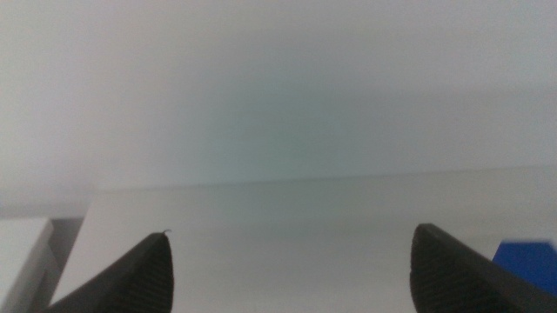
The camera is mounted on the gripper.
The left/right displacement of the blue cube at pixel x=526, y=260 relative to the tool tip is 9.0 in to the right.
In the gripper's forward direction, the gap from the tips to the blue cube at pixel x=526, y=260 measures 8.0 in.
